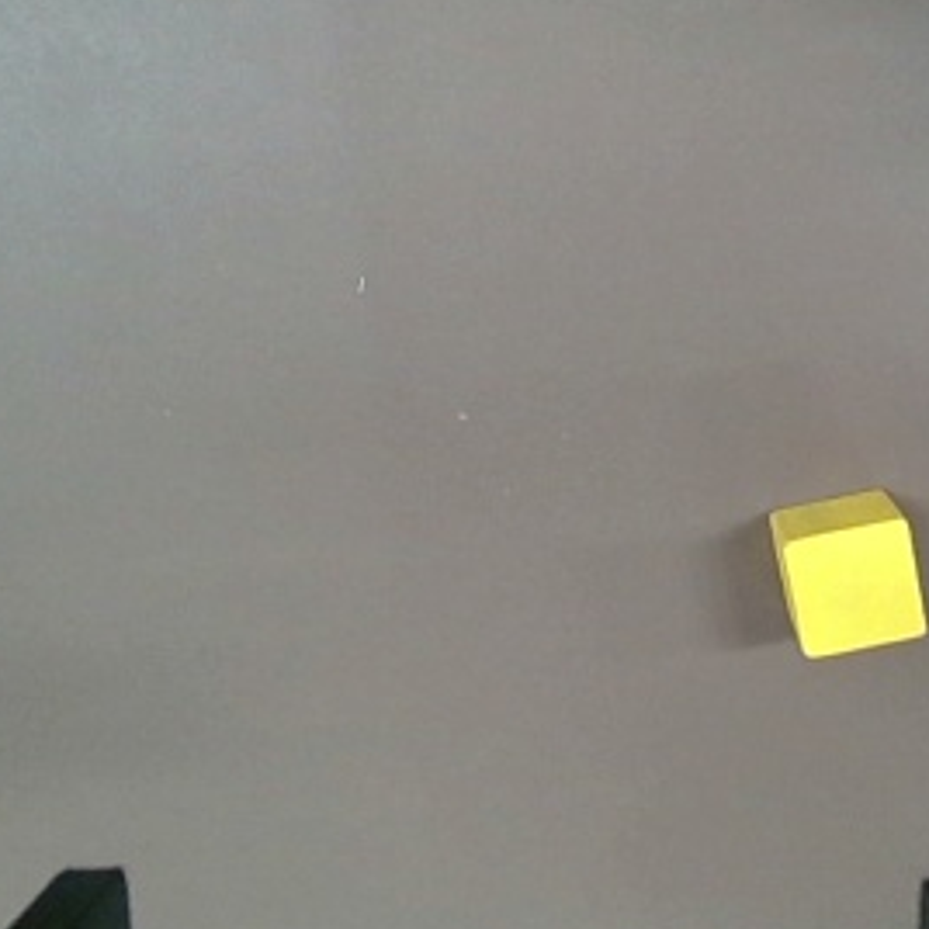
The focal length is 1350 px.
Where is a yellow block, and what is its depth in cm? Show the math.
Pixel: (844, 549)
Opposite edges: (834, 501), (866, 647)
Size in pixels = √((866 − 834)² + (647 − 501)²) = 149 px
Actual size ≈ 5.9 cm
Depth = focal length × actual size / size in pixels = 1350 × 5.9 / 149 = 53.5 cm
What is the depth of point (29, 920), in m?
0.136
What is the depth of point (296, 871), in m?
0.600
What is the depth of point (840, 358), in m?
0.552
